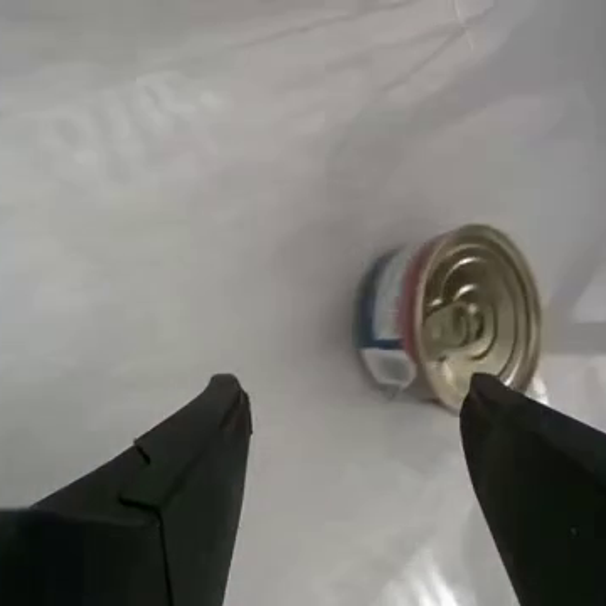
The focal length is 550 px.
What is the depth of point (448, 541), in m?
0.284
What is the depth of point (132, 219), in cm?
19.8
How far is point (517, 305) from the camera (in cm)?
25.5
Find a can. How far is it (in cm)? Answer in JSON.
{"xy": [467, 317], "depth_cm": 23.8}
